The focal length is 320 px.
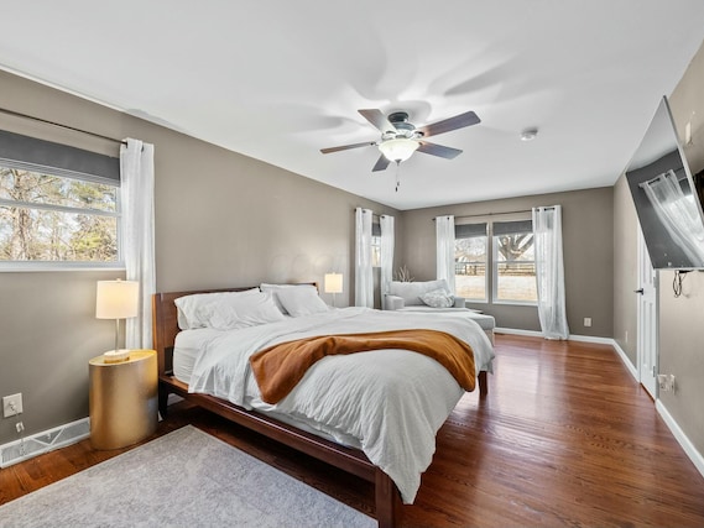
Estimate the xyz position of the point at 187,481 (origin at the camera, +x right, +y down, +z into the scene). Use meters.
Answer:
(-0.96, 1.27, 1.87)

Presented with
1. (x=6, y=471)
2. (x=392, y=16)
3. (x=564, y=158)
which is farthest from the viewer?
(x=564, y=158)

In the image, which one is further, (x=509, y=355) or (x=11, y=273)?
(x=509, y=355)

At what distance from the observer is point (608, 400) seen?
301 cm

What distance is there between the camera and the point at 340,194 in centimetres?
523

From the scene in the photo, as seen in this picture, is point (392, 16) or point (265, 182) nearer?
point (392, 16)

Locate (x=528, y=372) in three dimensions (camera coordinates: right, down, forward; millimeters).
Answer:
(2035, 1255, 3784)

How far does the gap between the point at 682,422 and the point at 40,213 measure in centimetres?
469

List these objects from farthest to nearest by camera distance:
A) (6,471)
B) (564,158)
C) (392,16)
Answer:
(564,158), (6,471), (392,16)

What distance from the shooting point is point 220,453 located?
2160mm

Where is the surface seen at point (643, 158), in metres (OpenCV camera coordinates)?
(1.77, -0.64, 2.00)

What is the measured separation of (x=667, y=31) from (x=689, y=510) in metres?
2.48

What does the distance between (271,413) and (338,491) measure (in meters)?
0.57

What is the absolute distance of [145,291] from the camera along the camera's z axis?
2.64 metres

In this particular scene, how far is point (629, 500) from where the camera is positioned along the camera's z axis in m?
1.72

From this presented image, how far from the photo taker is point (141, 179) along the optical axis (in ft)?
8.75

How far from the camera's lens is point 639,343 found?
349 cm

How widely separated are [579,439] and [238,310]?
9.28 feet

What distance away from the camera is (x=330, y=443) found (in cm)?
172

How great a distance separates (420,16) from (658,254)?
6.90 feet

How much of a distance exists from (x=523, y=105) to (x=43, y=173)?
360 cm

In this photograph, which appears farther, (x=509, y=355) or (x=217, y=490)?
(x=509, y=355)

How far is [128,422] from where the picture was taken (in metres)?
2.24
